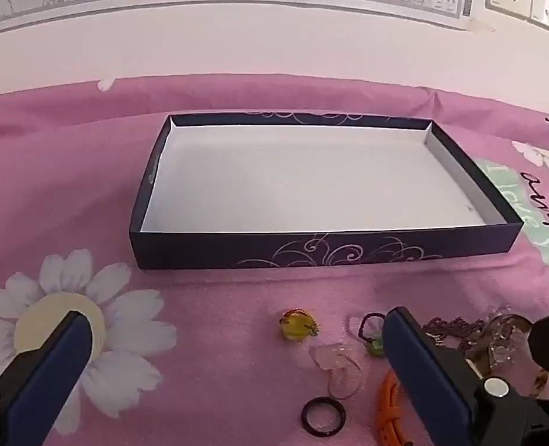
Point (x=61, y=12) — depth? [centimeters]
~34.6 cm
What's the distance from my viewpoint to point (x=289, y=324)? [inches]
~7.8 in
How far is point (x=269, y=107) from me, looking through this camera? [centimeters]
~43.2 cm
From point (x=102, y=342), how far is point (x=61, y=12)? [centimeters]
~41.4 cm
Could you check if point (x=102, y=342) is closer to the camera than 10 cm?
no
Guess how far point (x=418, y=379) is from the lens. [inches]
~3.5 in
